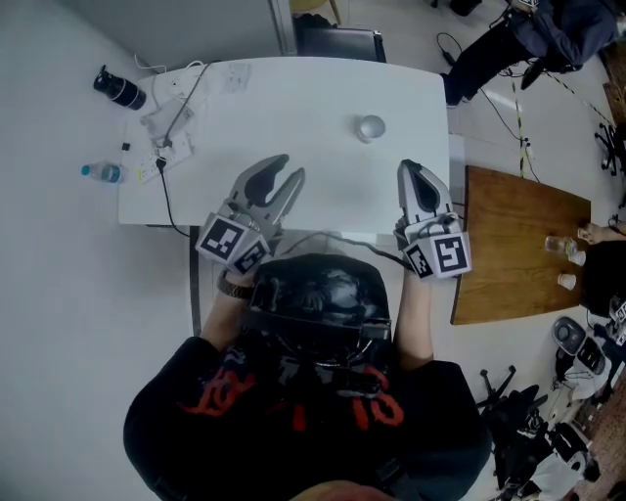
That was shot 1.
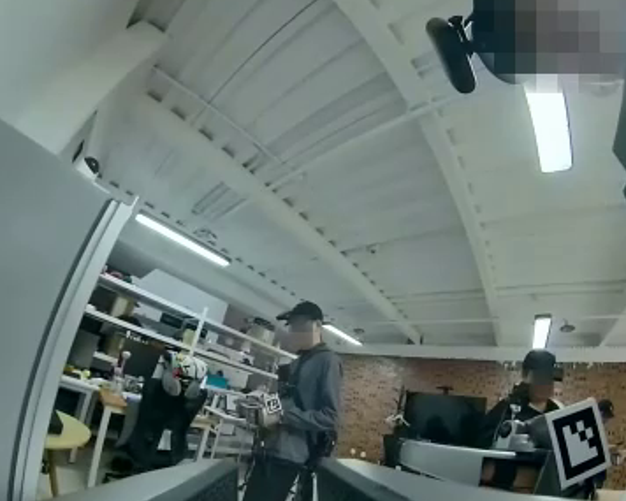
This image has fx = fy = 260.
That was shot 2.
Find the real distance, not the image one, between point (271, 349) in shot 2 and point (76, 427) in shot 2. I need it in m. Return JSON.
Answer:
{"value_m": 3.27}
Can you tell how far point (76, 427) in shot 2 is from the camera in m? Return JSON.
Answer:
{"value_m": 0.79}
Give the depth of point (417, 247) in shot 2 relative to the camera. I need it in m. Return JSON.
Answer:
{"value_m": 2.89}
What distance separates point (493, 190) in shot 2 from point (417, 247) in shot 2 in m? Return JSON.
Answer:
{"value_m": 1.02}
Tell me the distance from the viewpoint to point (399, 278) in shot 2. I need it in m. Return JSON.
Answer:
{"value_m": 3.50}
